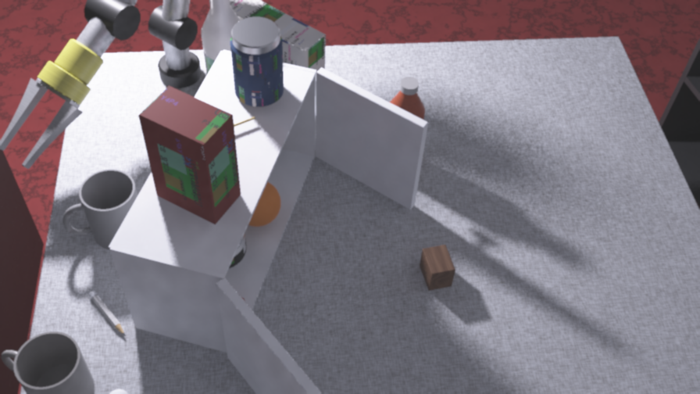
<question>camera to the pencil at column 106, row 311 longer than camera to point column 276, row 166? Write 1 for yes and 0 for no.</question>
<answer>0</answer>
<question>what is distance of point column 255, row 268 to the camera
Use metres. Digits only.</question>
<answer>1.30</answer>
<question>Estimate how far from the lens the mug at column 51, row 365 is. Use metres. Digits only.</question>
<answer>1.17</answer>
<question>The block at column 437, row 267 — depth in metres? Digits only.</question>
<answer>1.26</answer>
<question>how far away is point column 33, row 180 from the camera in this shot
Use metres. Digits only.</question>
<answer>2.23</answer>
